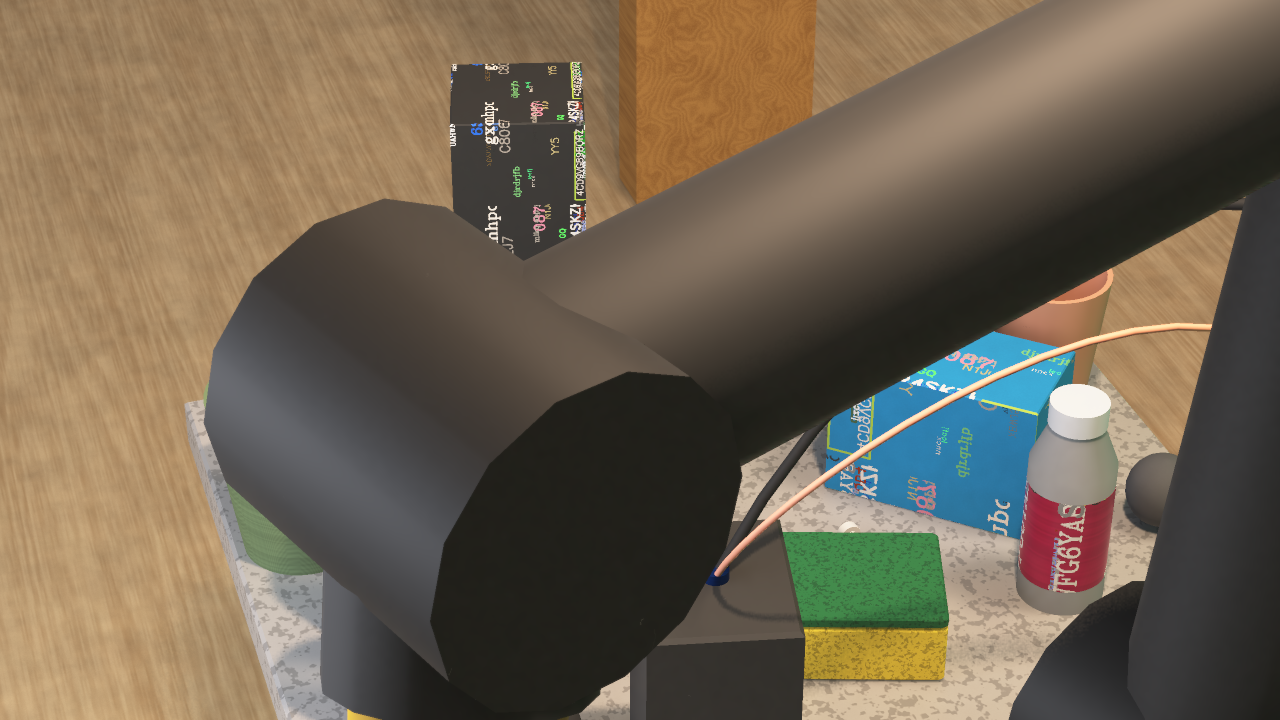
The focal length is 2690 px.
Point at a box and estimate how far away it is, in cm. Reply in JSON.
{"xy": [956, 442], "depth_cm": 141.4}
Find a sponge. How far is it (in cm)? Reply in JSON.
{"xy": [870, 604], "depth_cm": 132.0}
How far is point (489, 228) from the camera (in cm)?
142.5
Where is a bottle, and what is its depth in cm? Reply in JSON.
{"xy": [1068, 504], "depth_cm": 133.8}
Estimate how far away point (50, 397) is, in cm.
268.3
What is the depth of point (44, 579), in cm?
244.0
